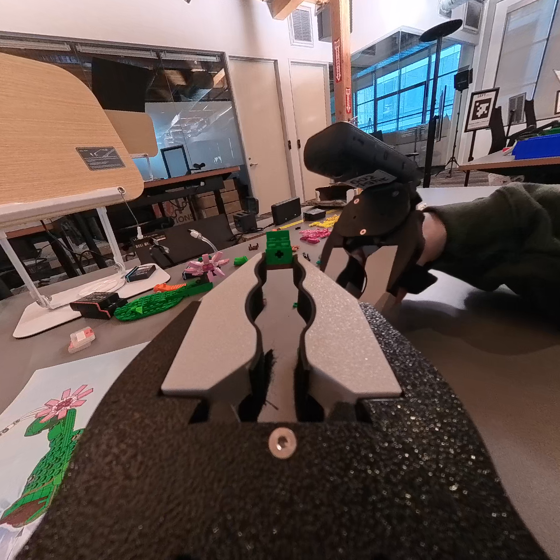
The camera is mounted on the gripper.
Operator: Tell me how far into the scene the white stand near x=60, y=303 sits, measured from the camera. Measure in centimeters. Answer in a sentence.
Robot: The camera is separated from the white stand near x=60, y=303 by 40.8 centimeters.
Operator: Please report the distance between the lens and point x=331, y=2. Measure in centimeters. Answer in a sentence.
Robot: Along the camera's viewing axis, point x=331, y=2 is 300.2 centimeters out.
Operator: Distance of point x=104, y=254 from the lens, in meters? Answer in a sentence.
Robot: Measured from the camera, point x=104, y=254 is 3.162 meters away.
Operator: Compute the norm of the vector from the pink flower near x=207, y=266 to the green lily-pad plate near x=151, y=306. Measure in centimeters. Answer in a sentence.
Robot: The distance from the pink flower near x=207, y=266 to the green lily-pad plate near x=151, y=306 is 10.1 centimeters.
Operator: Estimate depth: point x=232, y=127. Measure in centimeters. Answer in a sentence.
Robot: In camera coordinates, point x=232, y=127 has a depth of 392.5 centimeters.
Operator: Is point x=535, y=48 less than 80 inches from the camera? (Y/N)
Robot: N
